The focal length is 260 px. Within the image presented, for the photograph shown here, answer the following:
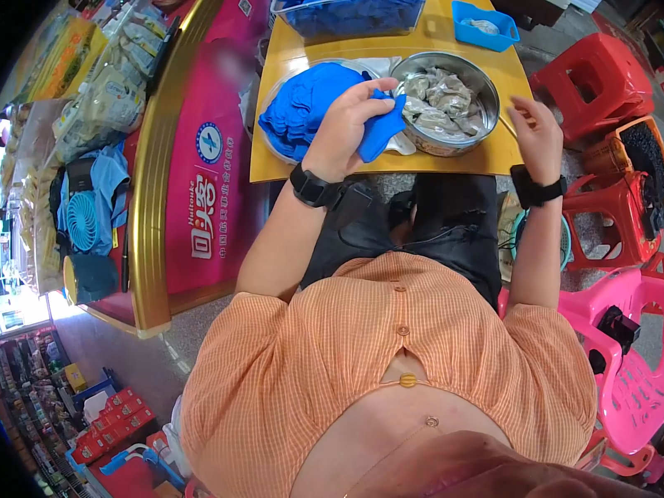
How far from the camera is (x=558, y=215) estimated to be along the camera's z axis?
25.6 centimetres

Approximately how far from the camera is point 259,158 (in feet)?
1.539

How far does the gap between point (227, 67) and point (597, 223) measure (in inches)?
56.94

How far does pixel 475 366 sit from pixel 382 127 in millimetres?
259

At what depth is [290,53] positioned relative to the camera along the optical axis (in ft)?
1.460

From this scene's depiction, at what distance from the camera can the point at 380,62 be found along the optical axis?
0.404m

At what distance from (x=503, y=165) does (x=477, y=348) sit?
0.351m

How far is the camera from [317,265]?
1.543 ft

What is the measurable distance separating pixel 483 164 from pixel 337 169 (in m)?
0.297

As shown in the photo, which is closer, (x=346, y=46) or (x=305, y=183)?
(x=305, y=183)

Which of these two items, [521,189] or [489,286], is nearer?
[521,189]

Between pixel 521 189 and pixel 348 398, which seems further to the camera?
pixel 521 189

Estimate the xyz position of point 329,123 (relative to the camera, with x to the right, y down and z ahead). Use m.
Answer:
(-0.005, -0.135, 0.251)

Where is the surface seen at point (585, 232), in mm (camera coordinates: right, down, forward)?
(1081, -84, 680)

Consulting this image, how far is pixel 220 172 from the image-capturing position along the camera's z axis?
19.79 inches

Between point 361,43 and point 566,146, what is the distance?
3.224 feet

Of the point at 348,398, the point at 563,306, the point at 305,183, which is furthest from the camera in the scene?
the point at 563,306

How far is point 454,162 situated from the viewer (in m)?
0.396

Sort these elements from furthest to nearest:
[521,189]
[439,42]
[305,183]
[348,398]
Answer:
[439,42] > [521,189] > [305,183] > [348,398]

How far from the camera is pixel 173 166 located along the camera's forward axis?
35.9 cm

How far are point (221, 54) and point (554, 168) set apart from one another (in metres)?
0.672

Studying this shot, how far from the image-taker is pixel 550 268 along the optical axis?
273 millimetres

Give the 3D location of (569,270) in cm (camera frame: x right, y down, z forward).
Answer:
(97.1, 8.2, 70.4)
